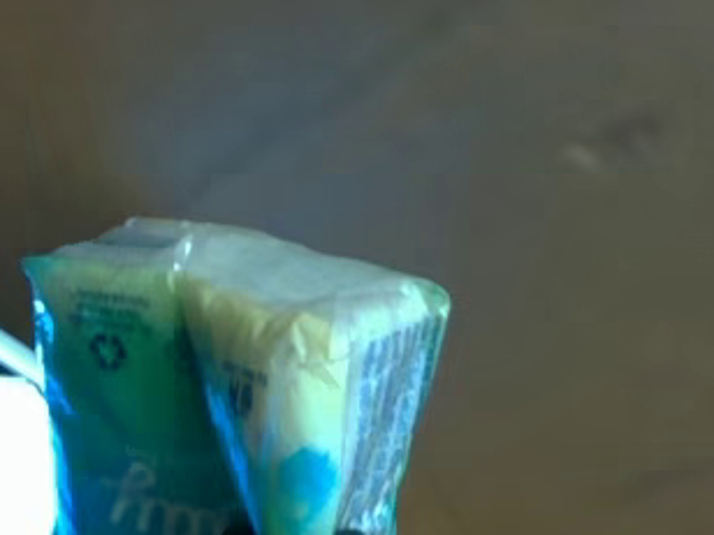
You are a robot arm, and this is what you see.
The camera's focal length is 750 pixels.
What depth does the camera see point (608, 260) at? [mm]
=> 191 mm
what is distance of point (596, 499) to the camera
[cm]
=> 23 cm
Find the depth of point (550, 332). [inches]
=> 8 in
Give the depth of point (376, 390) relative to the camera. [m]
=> 0.09 m
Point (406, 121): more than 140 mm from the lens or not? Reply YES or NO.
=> YES
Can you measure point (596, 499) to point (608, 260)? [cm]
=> 8 cm
